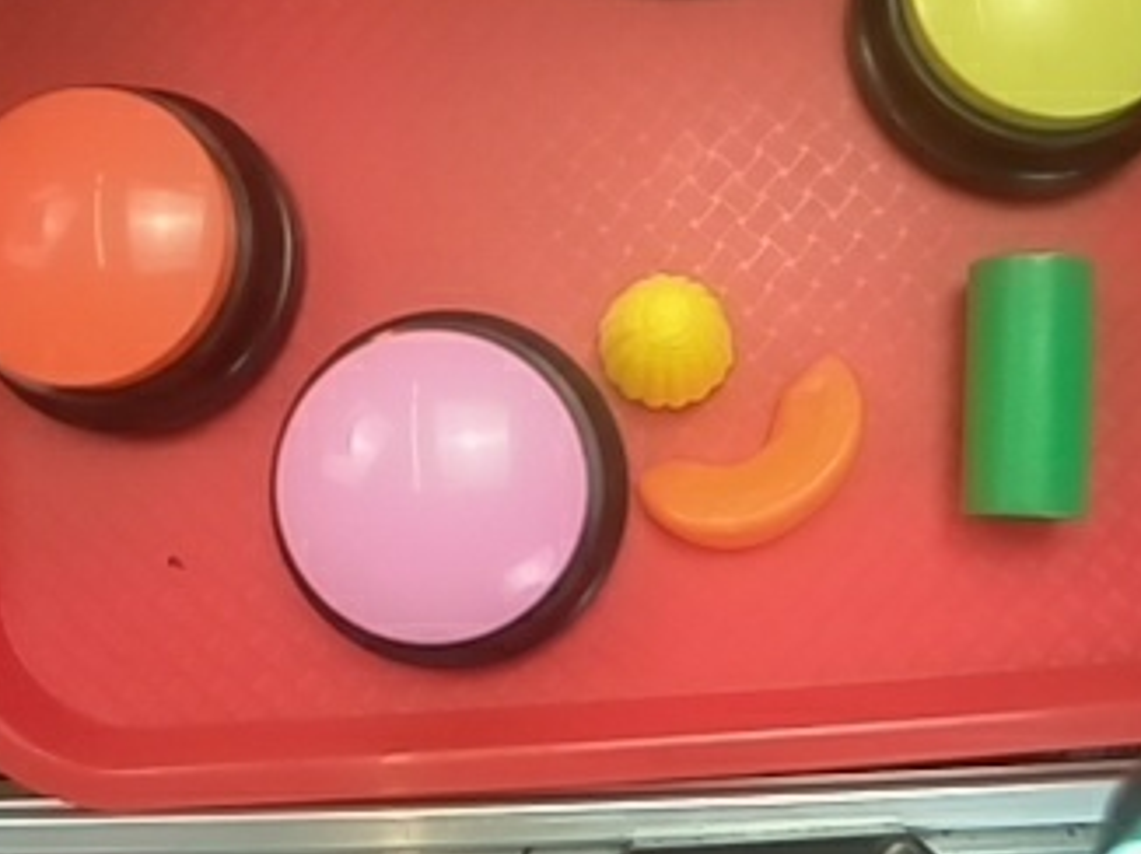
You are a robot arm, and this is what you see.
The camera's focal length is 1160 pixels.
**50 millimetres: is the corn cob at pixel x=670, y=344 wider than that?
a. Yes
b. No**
b

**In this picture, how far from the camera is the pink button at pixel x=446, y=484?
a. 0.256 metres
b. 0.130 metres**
a

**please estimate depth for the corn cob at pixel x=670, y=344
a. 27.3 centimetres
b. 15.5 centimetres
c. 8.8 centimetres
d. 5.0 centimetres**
a

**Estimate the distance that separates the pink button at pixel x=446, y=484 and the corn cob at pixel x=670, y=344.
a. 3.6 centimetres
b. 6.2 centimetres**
b

